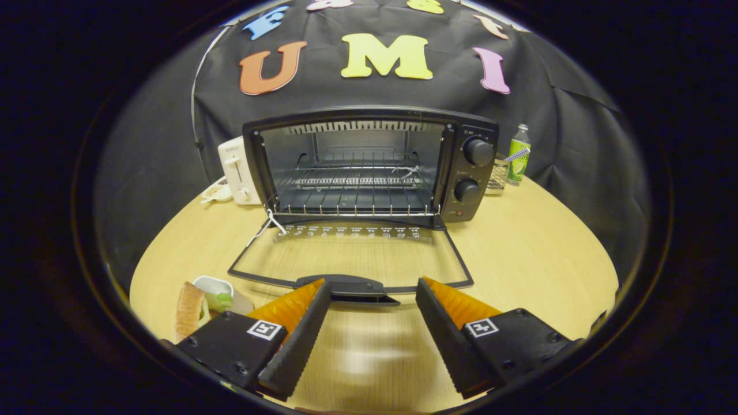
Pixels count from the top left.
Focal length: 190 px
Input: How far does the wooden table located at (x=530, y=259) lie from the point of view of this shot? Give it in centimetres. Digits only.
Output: 20.0
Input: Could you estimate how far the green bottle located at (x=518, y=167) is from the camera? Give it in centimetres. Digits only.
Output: 39.1
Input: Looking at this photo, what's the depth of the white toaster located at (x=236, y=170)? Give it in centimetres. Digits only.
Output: 27.2
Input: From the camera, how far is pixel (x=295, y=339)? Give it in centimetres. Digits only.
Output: 6.6
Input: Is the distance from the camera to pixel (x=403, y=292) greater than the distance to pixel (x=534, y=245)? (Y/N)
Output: N
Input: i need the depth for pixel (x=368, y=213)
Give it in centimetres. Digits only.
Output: 25.7
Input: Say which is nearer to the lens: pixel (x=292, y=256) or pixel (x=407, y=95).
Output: pixel (x=292, y=256)
